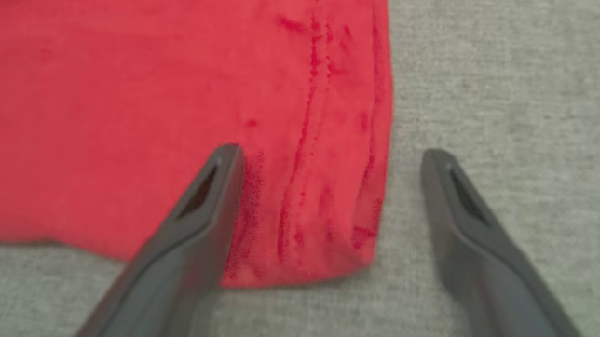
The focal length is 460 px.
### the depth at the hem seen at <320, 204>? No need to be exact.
approximately 4 in

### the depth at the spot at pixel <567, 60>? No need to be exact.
approximately 4 in

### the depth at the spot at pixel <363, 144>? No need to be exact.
approximately 4 in

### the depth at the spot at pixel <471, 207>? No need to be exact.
approximately 3 in

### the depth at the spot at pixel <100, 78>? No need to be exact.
approximately 5 in

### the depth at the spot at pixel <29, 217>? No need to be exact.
approximately 4 in

